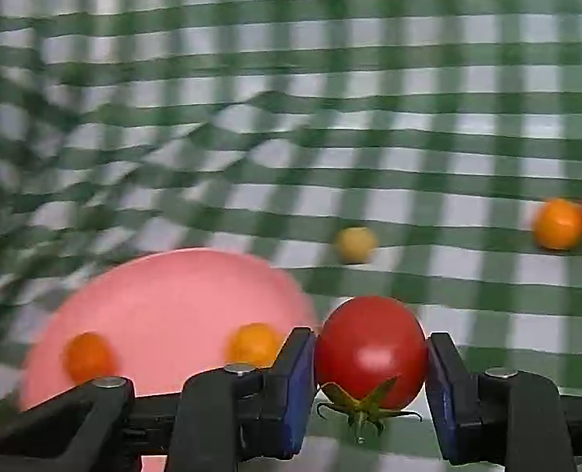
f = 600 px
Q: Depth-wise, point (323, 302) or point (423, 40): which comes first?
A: Point (323, 302)
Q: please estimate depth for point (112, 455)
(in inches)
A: 3.1 inches
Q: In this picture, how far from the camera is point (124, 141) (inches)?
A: 24.1 inches
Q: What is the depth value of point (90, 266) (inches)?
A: 18.9 inches
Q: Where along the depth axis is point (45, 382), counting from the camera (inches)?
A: 14.7 inches
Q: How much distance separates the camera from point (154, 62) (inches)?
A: 25.3 inches
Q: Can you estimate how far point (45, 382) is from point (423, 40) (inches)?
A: 18.6 inches
